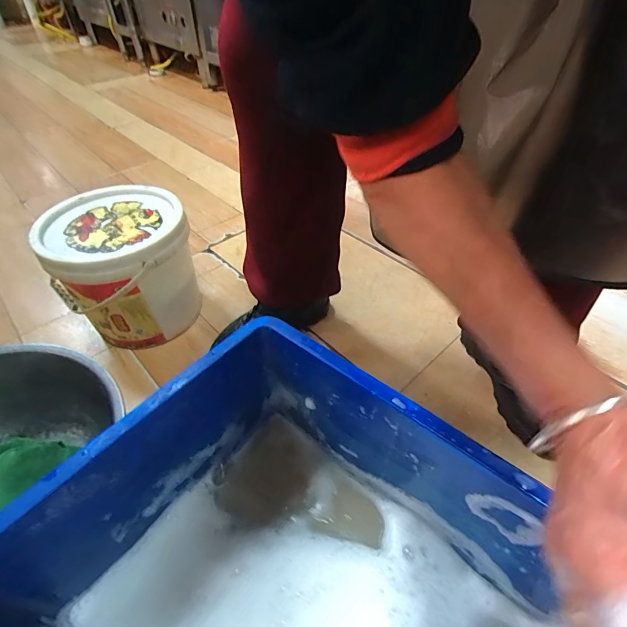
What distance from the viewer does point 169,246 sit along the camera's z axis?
600mm

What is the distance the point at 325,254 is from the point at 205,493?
0.38 meters

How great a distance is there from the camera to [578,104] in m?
0.37

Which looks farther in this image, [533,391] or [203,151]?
[203,151]

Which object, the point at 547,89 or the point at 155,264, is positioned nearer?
the point at 547,89

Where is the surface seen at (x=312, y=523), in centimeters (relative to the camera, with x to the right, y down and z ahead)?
(-0.2, 26.3, 46.1)

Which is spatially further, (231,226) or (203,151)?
(203,151)

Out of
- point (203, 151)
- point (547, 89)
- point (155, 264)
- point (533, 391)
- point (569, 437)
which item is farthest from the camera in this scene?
point (203, 151)

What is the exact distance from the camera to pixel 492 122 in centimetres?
38.9

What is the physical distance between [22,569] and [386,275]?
76.9cm

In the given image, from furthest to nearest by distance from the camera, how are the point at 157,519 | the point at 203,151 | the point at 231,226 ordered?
the point at 203,151 → the point at 231,226 → the point at 157,519

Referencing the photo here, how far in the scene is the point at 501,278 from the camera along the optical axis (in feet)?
0.74

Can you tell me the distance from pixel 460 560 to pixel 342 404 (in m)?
0.23

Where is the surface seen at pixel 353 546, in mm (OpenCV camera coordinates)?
(48, 279, 441)

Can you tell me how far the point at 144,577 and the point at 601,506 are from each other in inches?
17.94

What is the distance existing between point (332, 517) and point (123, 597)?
246mm

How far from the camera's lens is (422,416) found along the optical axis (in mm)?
356

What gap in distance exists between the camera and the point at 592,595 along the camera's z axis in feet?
0.52

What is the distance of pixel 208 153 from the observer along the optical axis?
138.0 cm

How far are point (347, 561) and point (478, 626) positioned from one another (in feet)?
0.49

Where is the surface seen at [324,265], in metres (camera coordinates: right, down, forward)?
(0.018, -0.076, 0.584)

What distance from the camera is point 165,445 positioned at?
0.40m

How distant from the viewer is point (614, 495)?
163 millimetres
